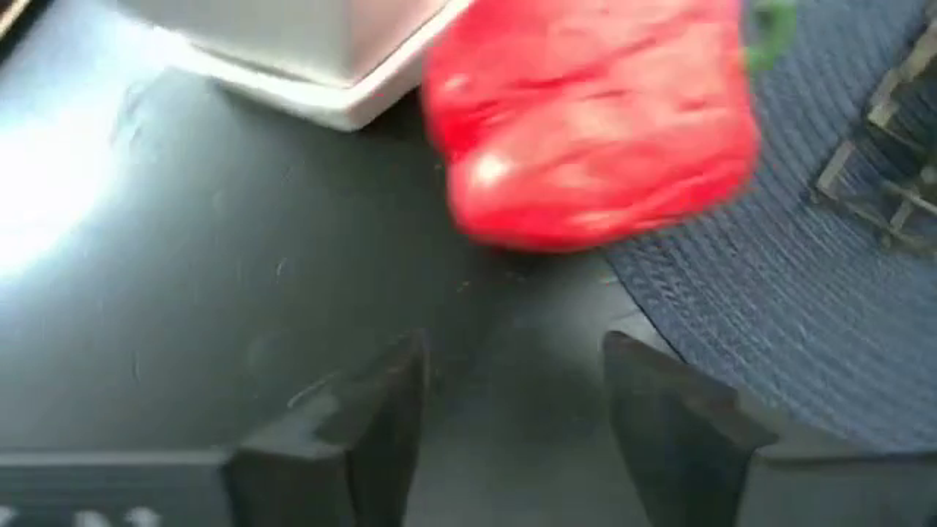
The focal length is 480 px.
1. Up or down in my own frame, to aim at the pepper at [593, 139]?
Should be up.
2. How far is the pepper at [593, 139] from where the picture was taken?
Depth: 0.096 metres.
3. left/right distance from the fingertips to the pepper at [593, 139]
Approximately 0.014 metres to the right.
